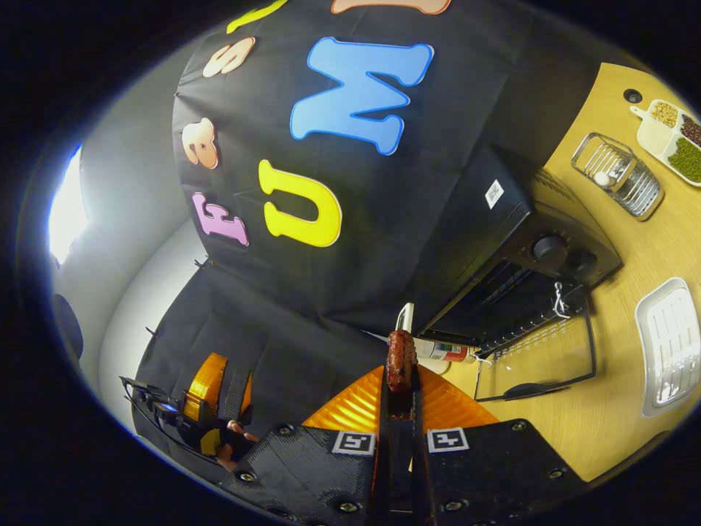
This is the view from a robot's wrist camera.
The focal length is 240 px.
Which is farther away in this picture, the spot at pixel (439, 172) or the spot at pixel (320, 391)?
The spot at pixel (320, 391), by depth.
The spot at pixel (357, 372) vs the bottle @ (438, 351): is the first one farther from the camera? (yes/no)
yes
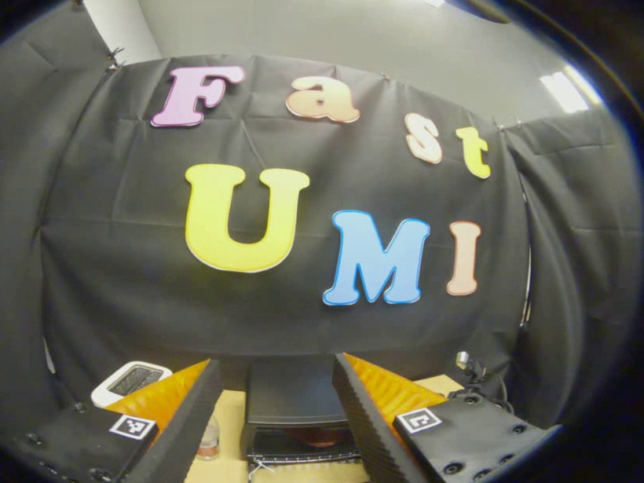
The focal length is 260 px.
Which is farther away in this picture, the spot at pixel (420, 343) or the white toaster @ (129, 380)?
The spot at pixel (420, 343), by depth.
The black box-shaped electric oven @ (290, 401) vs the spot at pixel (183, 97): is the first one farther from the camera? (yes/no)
no
